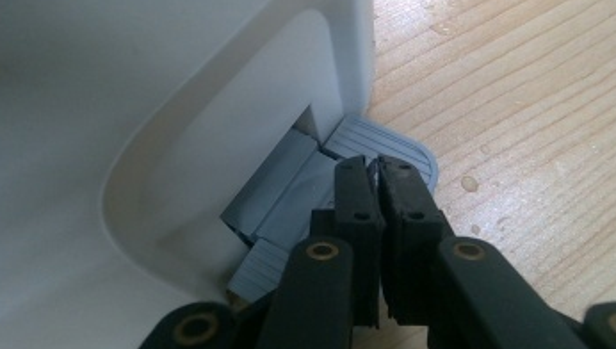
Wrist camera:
(1) Which is nearest the camera out of the spot at pixel 536,98 and the pedal located at 383,137?
Solution: The pedal located at 383,137
(2) Which is nearest the camera out of the spot at pixel 529,205 and the spot at pixel 310,257?
Solution: The spot at pixel 310,257
(3) Which is nearest the camera out of the spot at pixel 298,134 and the spot at pixel 437,139?
Solution: The spot at pixel 298,134
(4) Is the gap between the camera and the spot at pixel 282,168 smaller than 20 centimetres? Yes or no?
Solution: Yes
(5) how far away is the spot at pixel 365,143 from the camera in this shot
I need it in centimeters.
Solution: ~11.4 centimetres
(6) Distance from the pedal located at 383,137 to the spot at pixel 310,257? I need it in centimeters.
Solution: ~5.8 centimetres
(7) The spot at pixel 529,205 to the spot at pixel 437,139, how far? I need it in centimeters.
Solution: ~3.8 centimetres
(8) I'd like to know the distance between the spot at pixel 365,143 and the spot at pixel 298,134. I need it in centimeters.
Solution: ~2.0 centimetres
